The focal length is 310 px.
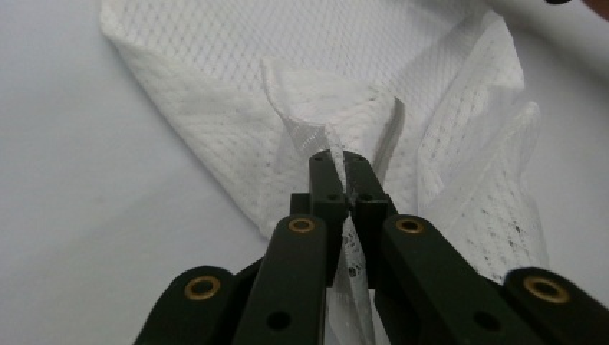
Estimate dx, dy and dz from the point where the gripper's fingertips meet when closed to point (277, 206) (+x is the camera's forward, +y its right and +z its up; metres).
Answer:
(0.024, -0.022, -0.008)

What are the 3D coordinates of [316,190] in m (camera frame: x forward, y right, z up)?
(0.089, 0.004, -0.005)

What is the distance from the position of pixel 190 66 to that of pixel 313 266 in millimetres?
145

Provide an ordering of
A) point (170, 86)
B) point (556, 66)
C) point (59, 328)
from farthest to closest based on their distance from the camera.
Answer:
point (556, 66)
point (170, 86)
point (59, 328)

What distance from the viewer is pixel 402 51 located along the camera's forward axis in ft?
0.732

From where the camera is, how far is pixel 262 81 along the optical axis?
0.578ft

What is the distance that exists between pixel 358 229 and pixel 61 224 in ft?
0.394

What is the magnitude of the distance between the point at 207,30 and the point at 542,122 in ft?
0.830

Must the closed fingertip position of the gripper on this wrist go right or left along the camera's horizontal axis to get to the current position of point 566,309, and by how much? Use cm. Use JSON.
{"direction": "right", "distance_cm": 3.4}

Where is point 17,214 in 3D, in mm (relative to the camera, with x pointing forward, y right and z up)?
(122, -113, -17)

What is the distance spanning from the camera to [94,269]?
12.2cm

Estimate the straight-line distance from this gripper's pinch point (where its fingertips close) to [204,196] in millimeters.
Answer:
65

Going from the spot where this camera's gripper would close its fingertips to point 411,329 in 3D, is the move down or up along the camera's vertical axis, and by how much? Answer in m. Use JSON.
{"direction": "down", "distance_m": 0.025}

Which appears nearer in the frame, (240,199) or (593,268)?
(240,199)

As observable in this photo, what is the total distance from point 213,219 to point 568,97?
30.4 cm

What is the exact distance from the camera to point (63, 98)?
145mm

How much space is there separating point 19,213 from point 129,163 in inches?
1.72

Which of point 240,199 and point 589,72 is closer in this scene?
point 240,199

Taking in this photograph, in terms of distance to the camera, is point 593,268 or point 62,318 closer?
point 62,318

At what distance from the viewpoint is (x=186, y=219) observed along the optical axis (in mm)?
139

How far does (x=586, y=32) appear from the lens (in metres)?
0.312

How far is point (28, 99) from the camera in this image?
14.1cm

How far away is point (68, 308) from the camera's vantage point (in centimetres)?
11.5

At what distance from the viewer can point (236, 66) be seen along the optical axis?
6.99 inches

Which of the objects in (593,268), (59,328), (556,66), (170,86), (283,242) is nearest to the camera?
(283,242)

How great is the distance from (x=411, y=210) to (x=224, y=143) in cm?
10.3

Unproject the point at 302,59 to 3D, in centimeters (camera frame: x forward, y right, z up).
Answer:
(19.5, 0.0, 7.0)
